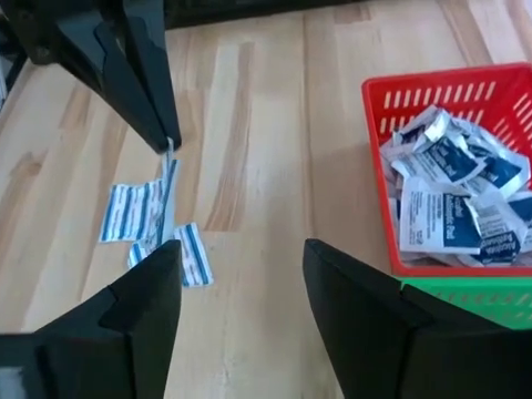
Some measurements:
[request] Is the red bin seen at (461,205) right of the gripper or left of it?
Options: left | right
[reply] right
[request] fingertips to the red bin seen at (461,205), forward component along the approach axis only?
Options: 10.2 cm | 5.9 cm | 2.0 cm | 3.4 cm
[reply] 10.2 cm
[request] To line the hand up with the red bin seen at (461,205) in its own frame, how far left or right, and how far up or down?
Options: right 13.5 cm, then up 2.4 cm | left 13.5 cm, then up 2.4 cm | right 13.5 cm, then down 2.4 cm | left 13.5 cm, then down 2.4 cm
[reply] right 13.5 cm, then down 2.4 cm
